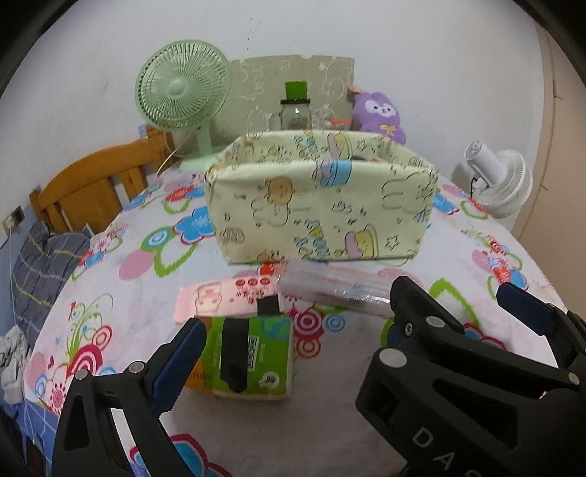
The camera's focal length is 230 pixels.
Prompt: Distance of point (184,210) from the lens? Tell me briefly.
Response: Close to 31.5 cm.

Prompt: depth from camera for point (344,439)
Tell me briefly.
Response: About 9.8 cm from the camera.

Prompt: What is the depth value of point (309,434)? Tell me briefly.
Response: The depth is 10.3 cm.

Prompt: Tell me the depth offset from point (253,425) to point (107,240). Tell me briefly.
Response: by 16.2 cm

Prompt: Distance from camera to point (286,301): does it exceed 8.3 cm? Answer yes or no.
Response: Yes

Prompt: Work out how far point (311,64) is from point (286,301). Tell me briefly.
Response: Best guess: 64.0 cm.

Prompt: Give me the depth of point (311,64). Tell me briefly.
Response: It's about 45.9 cm away.

